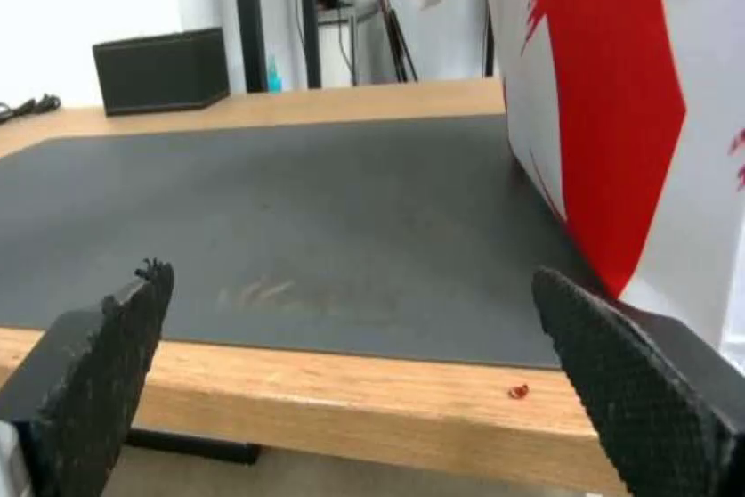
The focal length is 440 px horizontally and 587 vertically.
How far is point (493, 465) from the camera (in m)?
0.17
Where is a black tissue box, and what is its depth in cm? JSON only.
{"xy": [174, 71], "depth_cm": 74.4}
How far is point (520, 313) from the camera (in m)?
0.22
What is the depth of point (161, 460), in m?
1.25
